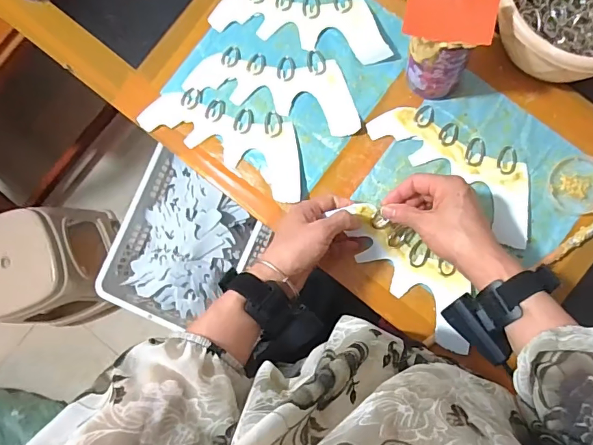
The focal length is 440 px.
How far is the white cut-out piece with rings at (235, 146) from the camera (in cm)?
52.2
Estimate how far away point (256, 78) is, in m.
0.520
